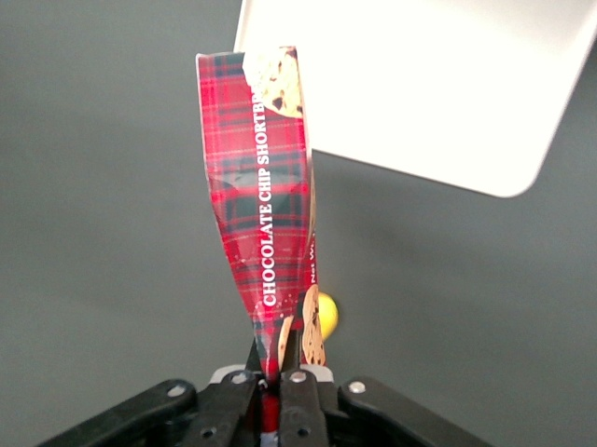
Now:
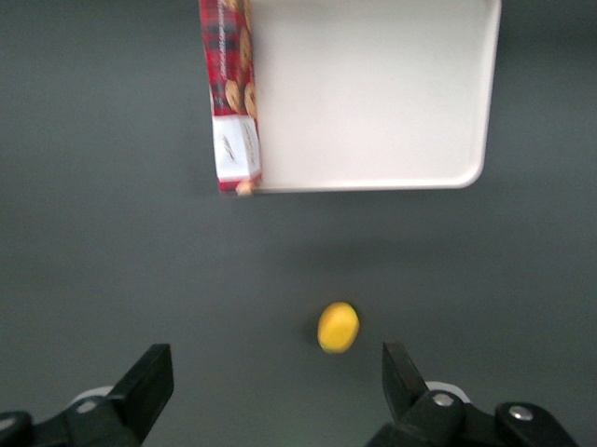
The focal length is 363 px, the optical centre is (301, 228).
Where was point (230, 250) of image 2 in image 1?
hidden
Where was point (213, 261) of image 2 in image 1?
[187, 169]
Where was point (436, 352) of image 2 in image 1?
[398, 351]
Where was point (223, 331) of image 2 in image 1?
[176, 252]
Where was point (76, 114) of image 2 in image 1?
out of view
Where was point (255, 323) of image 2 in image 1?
[212, 253]
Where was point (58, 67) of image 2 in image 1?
out of view
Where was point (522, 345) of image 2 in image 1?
[498, 375]
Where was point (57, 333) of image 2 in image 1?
[5, 198]
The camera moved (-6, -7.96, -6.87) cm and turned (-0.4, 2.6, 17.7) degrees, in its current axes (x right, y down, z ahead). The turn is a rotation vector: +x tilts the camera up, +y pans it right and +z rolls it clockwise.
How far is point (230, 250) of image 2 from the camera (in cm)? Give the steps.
Match in image 1: hidden, so can't triangulate
Depth ≈ 54.5 cm
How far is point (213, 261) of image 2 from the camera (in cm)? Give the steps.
Match in image 1: (187, 169)
Lens distortion: small
Corrected for the turn = (187, 169) rotated by (0.4, -2.6, -17.7) degrees = (156, 206)
Shift in x = 156 − 213 = -57 px
Pixels from centre = 156 − 301 = -145 px
Depth = (focal length × move right − pixels from centre × move ahead) ÷ shift = (363 × (-6) − (-145) × (-6.87)) ÷ (-57) = (-2178 − 996.15) ÷ (-57) = -3174.15 ÷ (-57) = 55.7 cm
